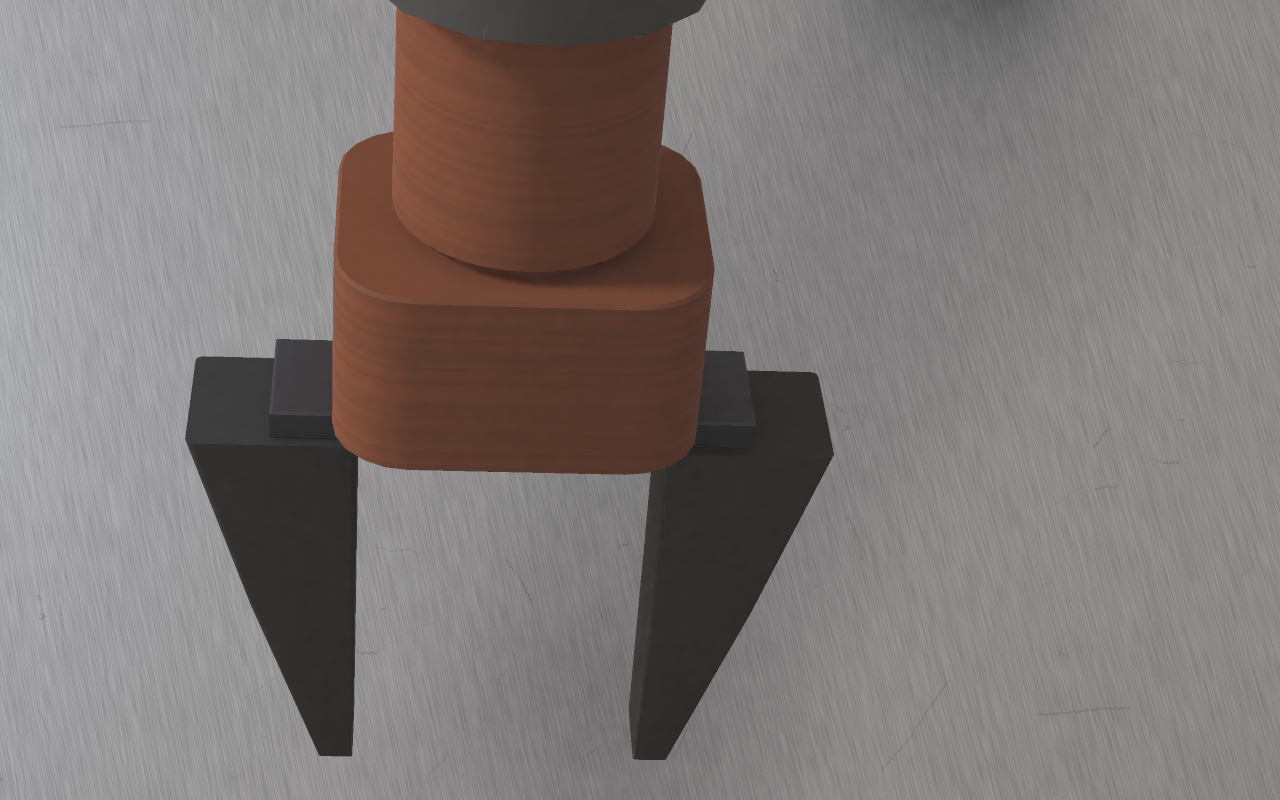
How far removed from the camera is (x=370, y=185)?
448 millimetres

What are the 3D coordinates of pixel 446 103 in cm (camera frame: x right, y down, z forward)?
(-3.1, -4.8, 41.0)

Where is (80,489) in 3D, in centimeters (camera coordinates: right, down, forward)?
(-18.4, 2.9, 83.8)

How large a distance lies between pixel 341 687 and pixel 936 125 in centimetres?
42.8

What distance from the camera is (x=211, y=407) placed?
1.516ft

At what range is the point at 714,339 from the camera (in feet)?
2.78

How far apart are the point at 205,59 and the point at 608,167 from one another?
482 millimetres

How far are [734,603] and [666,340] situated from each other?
0.252 ft

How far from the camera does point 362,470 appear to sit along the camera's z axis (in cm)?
83.8

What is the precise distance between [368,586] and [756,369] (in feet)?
0.48

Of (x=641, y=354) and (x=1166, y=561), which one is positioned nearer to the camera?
(x=641, y=354)

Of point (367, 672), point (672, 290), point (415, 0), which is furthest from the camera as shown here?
point (367, 672)

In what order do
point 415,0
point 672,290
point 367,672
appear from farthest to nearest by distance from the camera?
point 367,672 → point 672,290 → point 415,0

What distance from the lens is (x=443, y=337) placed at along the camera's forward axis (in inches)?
16.73

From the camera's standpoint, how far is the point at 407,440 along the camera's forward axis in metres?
0.44

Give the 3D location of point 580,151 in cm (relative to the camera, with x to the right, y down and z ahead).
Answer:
(-1.0, -4.0, 41.3)

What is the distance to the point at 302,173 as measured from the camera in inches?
33.93

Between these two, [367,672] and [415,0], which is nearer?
[415,0]

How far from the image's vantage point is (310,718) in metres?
0.50

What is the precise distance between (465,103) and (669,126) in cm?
46.0

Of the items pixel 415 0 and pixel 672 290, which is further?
pixel 672 290

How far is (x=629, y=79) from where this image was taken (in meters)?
0.41

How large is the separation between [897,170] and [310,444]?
439 millimetres
